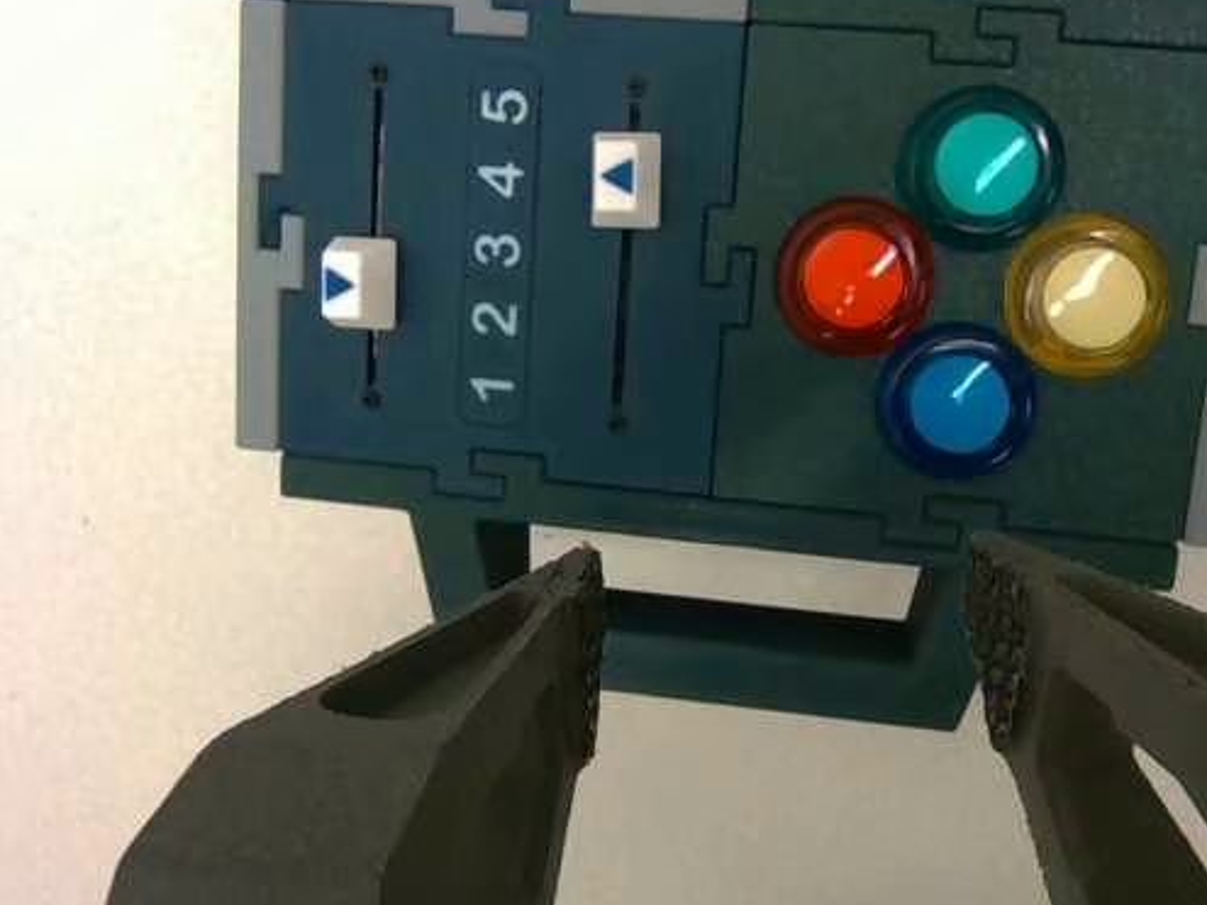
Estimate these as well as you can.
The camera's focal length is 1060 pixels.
Prompt: Camera distance of the green button at (983, 164)?
Response: 20.2 cm

Prompt: How far is the red button at (852, 274) located from the blue button at (957, 401)?
Response: 3.3 cm

Prompt: What width must the gripper clear to close on the red button at (852, 274)?
Response: 3.1 cm

Prompt: How far does the camera sit from the red button at (852, 274)?
Response: 20.8 cm

